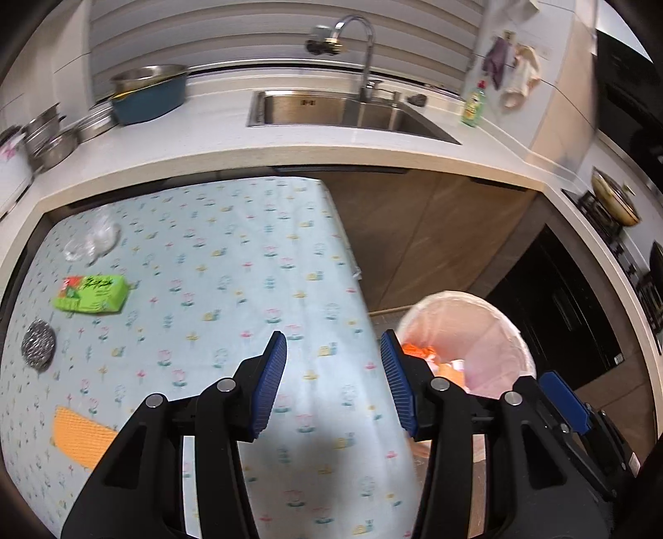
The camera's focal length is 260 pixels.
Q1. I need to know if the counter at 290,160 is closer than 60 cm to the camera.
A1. Yes.

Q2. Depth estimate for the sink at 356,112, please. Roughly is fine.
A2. 80 cm.

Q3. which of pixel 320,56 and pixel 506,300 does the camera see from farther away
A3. Pixel 506,300.

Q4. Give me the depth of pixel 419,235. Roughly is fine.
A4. 73 cm.

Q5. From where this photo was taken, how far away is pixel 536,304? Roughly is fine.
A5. 76 cm.

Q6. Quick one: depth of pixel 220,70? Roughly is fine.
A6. 67 cm.

